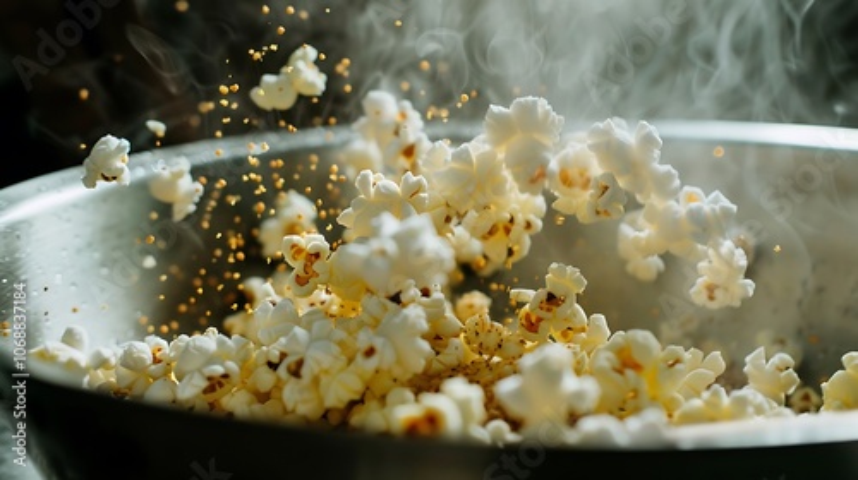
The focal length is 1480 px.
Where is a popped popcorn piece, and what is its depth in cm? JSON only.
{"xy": [546, 390], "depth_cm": 35.1}
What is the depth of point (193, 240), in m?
0.520
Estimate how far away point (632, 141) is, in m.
0.443
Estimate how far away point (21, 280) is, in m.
0.437
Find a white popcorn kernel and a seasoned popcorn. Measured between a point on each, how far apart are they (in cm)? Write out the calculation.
White popcorn kernel: pixel (393, 258), depth ≈ 38.2 cm
Seasoned popcorn: pixel (107, 162), depth ≈ 47.9 cm
Offset across the image ≈ 10.0 cm
Depth offset = 47.9 - 38.2 = 9.7 cm
Straight-line distance = √(offset across the image² + depth offset²) = √(10.0² + 9.7²) = 13.9 cm
